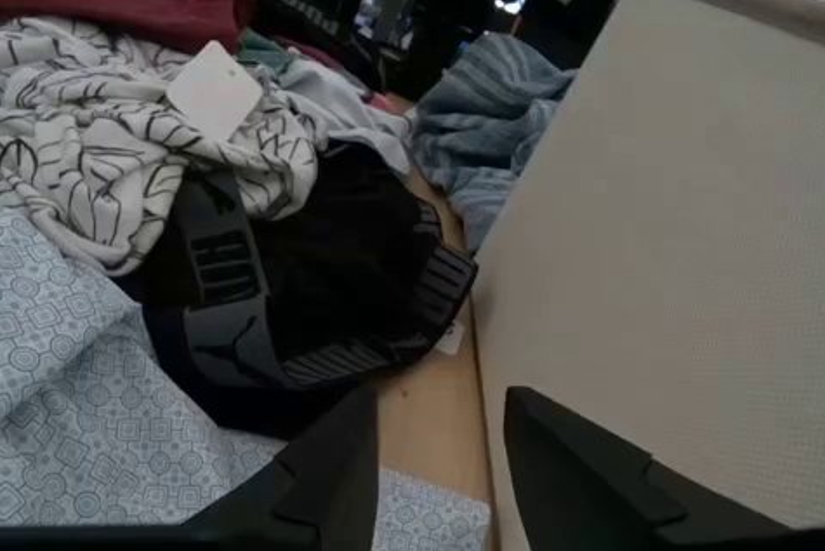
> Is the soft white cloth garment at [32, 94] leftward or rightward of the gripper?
It's left for the soft white cloth garment at [32, 94].
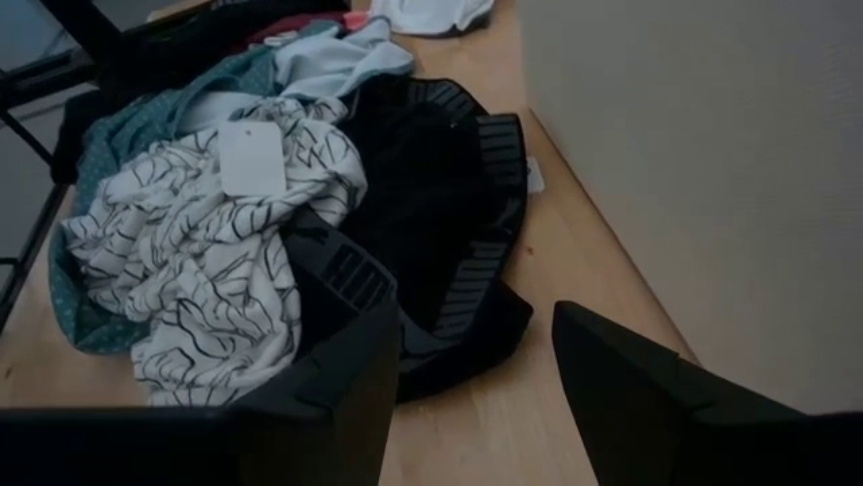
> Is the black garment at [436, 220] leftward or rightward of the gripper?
It's left for the black garment at [436, 220].
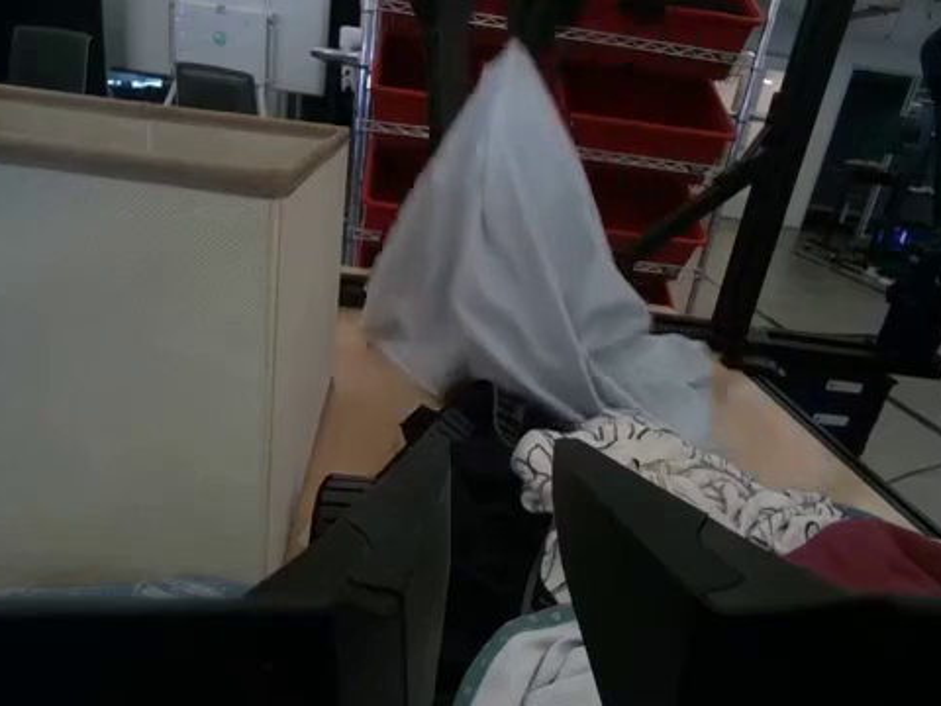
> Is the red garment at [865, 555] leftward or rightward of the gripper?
It's right for the red garment at [865, 555].
